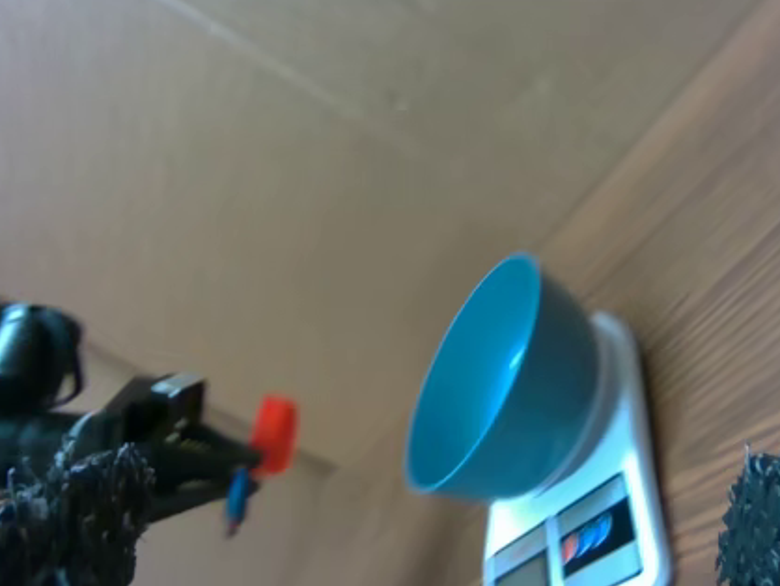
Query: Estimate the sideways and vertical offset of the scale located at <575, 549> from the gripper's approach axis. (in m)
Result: right 0.073 m, down 0.220 m
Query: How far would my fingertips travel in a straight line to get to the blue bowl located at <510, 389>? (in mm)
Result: 234 mm
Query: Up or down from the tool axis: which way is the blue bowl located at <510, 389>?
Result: down
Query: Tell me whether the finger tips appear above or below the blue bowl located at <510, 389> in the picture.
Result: below
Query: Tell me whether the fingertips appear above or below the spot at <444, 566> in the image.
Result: above
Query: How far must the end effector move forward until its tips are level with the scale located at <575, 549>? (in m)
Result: 0.174 m
